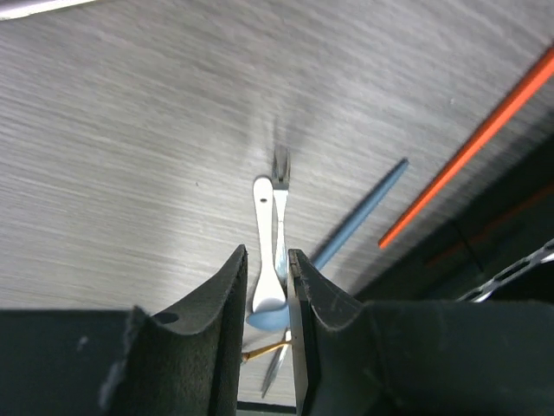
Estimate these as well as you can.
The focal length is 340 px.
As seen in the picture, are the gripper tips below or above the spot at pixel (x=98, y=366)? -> In the picture, the gripper tips are above the spot at pixel (x=98, y=366).
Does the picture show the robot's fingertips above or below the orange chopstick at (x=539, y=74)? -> The robot's fingertips appear below the orange chopstick at (x=539, y=74) in the picture.
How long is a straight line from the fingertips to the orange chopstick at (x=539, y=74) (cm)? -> Estimated at 14.2 cm.
